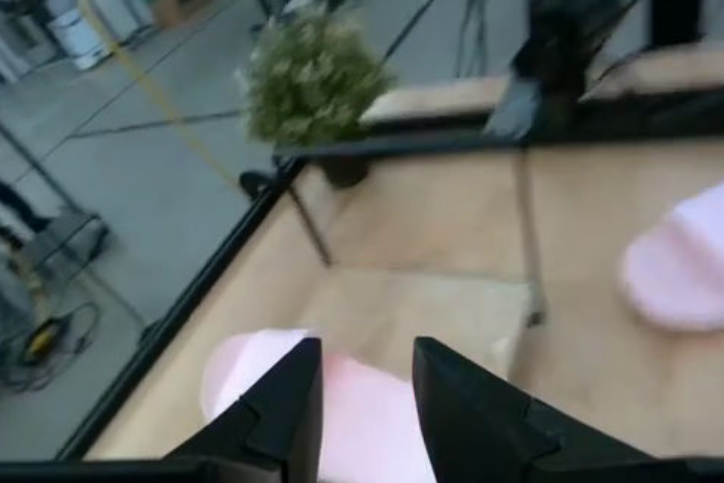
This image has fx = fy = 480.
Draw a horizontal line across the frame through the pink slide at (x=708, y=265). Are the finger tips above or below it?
Below
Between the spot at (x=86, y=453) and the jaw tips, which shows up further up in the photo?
The jaw tips
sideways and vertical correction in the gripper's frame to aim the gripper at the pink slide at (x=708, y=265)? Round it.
Right by 27cm, down by 6cm
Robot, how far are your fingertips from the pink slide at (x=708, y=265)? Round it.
Approx. 35cm
